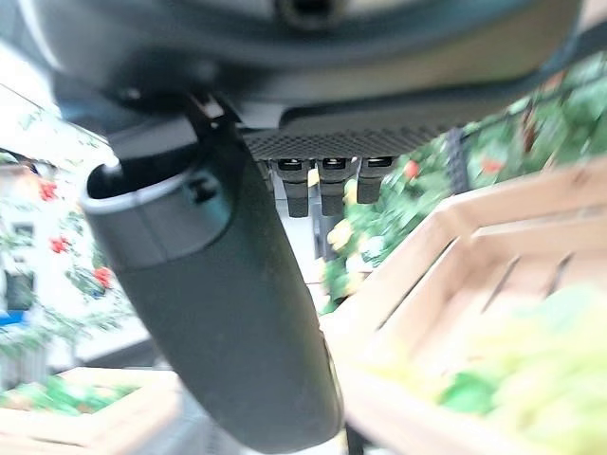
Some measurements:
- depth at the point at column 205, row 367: 7 cm
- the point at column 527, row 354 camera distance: 19 cm
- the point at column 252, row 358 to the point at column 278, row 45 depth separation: 2 cm
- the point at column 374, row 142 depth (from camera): 7 cm
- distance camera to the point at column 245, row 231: 6 cm
